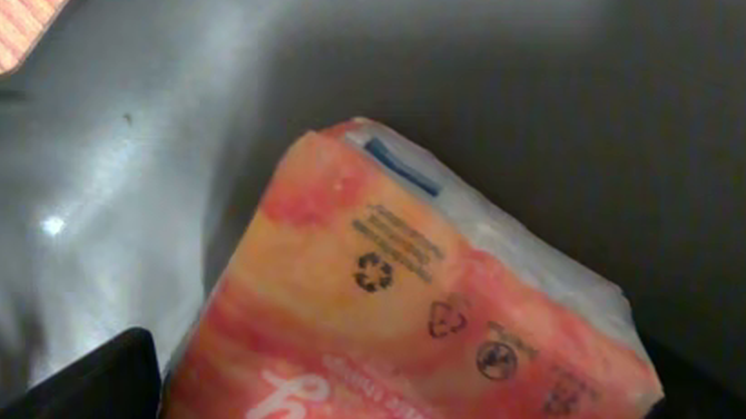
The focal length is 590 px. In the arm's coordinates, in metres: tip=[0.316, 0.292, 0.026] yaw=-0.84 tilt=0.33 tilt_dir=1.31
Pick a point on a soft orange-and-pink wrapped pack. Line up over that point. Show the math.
Soft orange-and-pink wrapped pack: pixel (411, 336)
Where the gripper would land: (372, 363)
Offset right in the picture ≈ 0.009 m
Offset up in the picture ≈ 0.017 m
Picture right, in the arm's axes = (cos(yaw), sin(yaw)) = (cos(-0.84), sin(-0.84)) = (0.667, -0.745)
Picture up, in the arm's axes = (-sin(yaw), cos(yaw)) = (0.745, 0.667)
Move = offset right · picture right + offset up · picture up = 0.009 · (0.667, -0.745) + 0.017 · (0.745, 0.667) = (0.019, 0.005) m
Target = tip + move = (0.316, 0.292) + (0.019, 0.005) = (0.335, 0.297) m
Length of the move = √(0.019² + 0.005²) = 0.01965 m
Lined up before the move (within 0.02 m)? 0.01965 < 0.02, so yes
